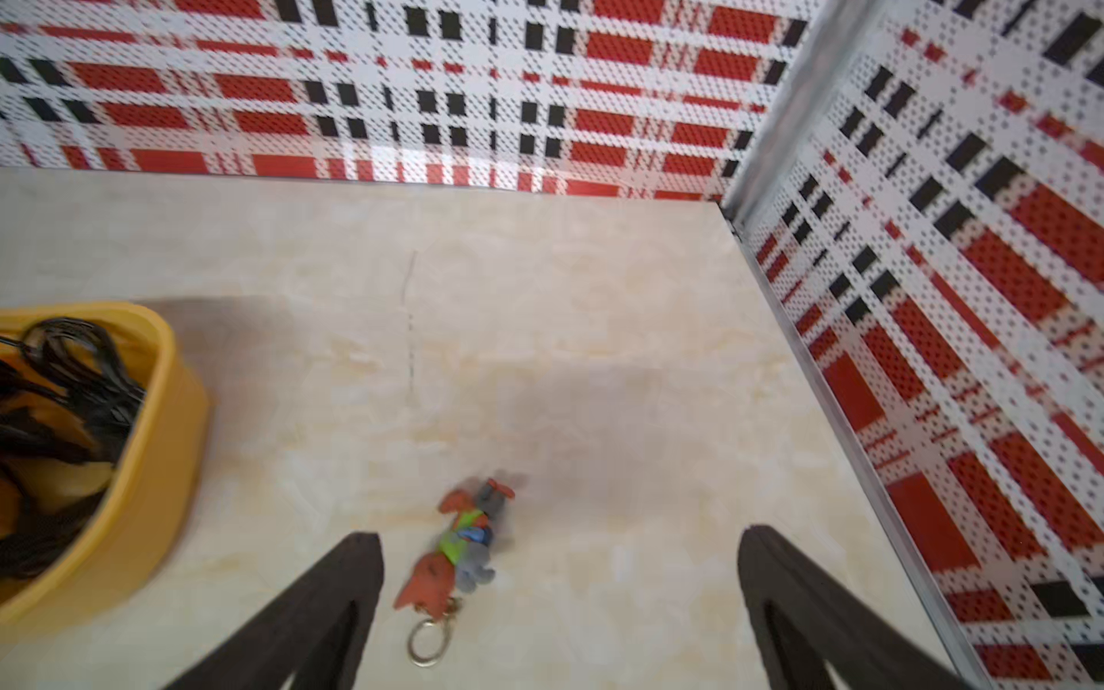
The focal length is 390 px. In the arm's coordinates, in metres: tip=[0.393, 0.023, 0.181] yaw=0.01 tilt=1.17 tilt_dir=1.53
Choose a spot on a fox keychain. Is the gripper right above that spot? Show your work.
Fox keychain: at (461, 549)
Spot straight below the gripper: (522, 636)
Gap right in the image ~ -0.039 m
Gap up in the image ~ 0.036 m
Image right, in the arm's axes = (cos(yaw), sin(yaw)) = (cos(0.01), sin(0.01)) = (1.000, 0.010)
Image up, in the arm's axes = (-sin(yaw), cos(yaw)) = (-0.010, 1.000)
Move = gap right * image right + gap up * image up = -0.039 * (1.000, 0.010) + 0.036 * (-0.010, 1.000) = (-0.039, 0.036) m
Target = tip + move = (0.393, 0.023) + (-0.039, 0.036) = (0.354, 0.059) m
Distance to move = sqrt((-0.039)**2 + 0.036**2) = 0.053 m
Lined up (within 0.02 m)? 0.053 >= 0.02, so no
